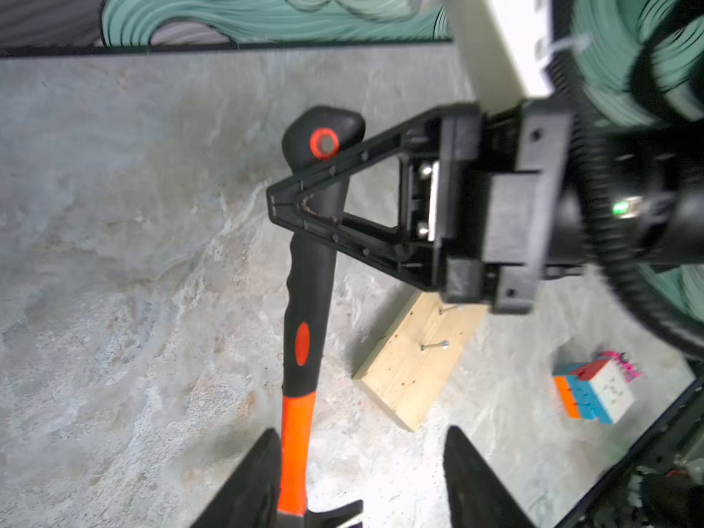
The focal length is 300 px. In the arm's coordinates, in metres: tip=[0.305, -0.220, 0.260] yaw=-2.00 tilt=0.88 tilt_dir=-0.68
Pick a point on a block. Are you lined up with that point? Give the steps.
Block: pixel (411, 366)
Spot straight below the gripper: (294, 408)
Error right in the picture ≈ 0.118 m
Error up in the picture ≈ 0.038 m
Picture right, in the arm's axes = (cos(yaw), sin(yaw)) = (cos(-2.00), sin(-2.00)) = (-0.416, -0.909)
Picture up, in the arm's axes = (-sin(yaw), cos(yaw)) = (0.909, -0.416)
Move = error right · picture right + error up · picture up = 0.118 · (-0.416, -0.909) + 0.038 · (0.909, -0.416) = (-0.015, -0.123) m
Goal = tip + move = (0.305, -0.220) + (-0.015, -0.123) = (0.290, -0.343) m
Length of the move = √((-0.015)² + (-0.123)²) = 0.124 m
Lined up (within 0.02 m)? 0.124 ≥ 0.02, so no
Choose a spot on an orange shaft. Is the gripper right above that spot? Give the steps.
Orange shaft: pixel (295, 439)
Spot straight below the gripper: (294, 408)
Error right in the picture ≈ -0.012 m
Error up in the picture ≈ -0.010 m
Picture right, in the arm's axes = (cos(yaw), sin(yaw)) = (cos(-2.00), sin(-2.00)) = (-0.416, -0.909)
Picture up, in the arm's axes = (-sin(yaw), cos(yaw)) = (0.909, -0.416)
Move = error right · picture right + error up · picture up = -0.012 · (-0.416, -0.909) + (-0.010) · (0.909, -0.416) = (-0.004, 0.015) m
Goal = tip + move = (0.305, -0.220) + (-0.004, 0.015) = (0.301, -0.205) m
Length of the move = √((-0.004)² + 0.015²) = 0.016 m
Lined up (within 0.02 m)? 0.016 < 0.02, so yes
